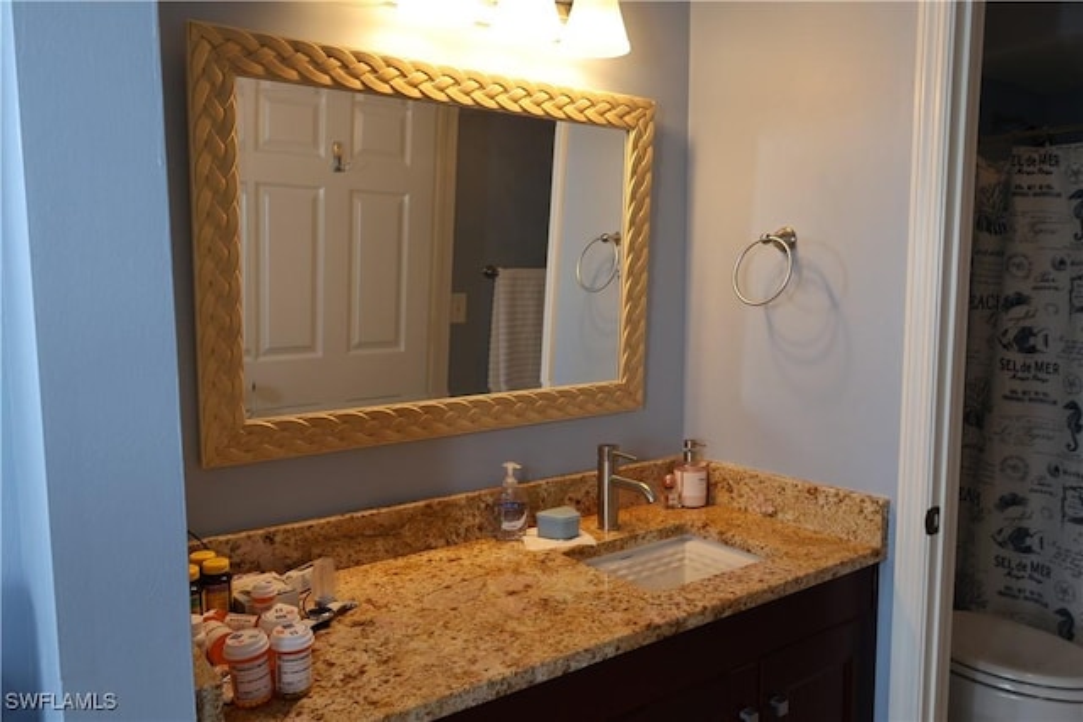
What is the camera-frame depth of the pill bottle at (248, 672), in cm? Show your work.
Opposite edges: (244, 629), (250, 707)
True size across the view ≈ 9.9 cm
Apparent size = √((250 - 244)² + (707 - 629)²) = 78 px
Focal length ≈ 850 px
Depth = focal length × true size / apparent size = 850 × 9.9 / 78 = 107.9 cm
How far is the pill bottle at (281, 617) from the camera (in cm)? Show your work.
Opposite edges: (259, 627), (297, 607)
True size across the view ≈ 6.2 cm
Apparent size = √((297 - 259)² + (627 - 607)²) = 43 px
Depth = focal length × true size / apparent size = 850 × 6.2 / 43 = 122.6 cm
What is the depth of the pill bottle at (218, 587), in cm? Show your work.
Opposite edges: (217, 555), (216, 610)
True size across the view ≈ 8.3 cm
Apparent size = √((217 - 216)² + (610 - 555)²) = 55 px
Depth = focal length × true size / apparent size = 850 × 8.3 / 55 = 128.3 cm
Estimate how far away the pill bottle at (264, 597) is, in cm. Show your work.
Opposite edges: (260, 581), (260, 614)
True size across the view ≈ 5.1 cm
Apparent size = 614 - 581 = 33 px
Depth = focal length × true size / apparent size = 850 × 5.1 / 33 = 131.4 cm
